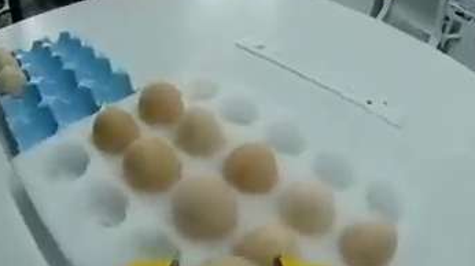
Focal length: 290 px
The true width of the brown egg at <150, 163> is four centimetres.
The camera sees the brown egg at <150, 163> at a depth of twenty centimetres.
